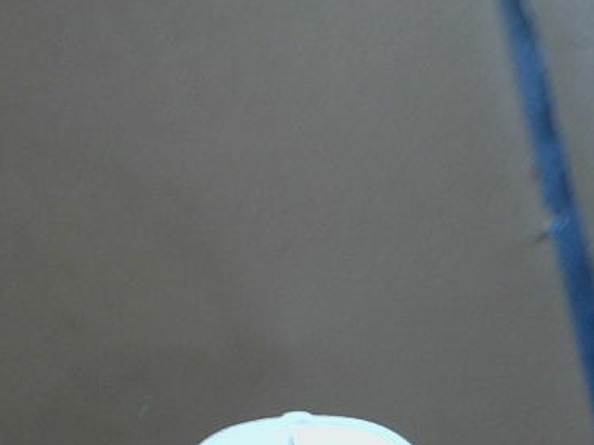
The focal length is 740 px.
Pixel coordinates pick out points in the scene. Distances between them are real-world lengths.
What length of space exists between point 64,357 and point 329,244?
0.081m

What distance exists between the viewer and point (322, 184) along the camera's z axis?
0.702 feet

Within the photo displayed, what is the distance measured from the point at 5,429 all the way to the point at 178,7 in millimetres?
128

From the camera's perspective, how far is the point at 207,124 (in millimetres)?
212

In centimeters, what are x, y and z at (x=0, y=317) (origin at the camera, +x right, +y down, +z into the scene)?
(-8.2, 2.6, 20.2)

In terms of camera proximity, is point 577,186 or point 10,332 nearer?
point 10,332

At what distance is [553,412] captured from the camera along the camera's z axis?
8.47 inches

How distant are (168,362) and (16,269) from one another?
50 mm

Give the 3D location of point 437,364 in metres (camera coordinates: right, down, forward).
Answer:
(0.040, 0.040, 0.213)

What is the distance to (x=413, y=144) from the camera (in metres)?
0.218

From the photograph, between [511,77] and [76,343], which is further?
[511,77]

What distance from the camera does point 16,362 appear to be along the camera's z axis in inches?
7.91

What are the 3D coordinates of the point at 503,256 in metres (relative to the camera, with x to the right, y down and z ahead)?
(0.059, 0.010, 0.218)

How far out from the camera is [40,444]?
0.656 ft

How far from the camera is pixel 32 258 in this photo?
0.204m

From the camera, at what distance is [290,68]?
0.708 feet

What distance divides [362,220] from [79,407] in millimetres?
95

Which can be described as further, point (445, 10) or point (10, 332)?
point (445, 10)

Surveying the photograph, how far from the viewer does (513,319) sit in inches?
8.53

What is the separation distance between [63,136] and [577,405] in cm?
16.5

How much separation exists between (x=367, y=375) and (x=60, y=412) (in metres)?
0.086
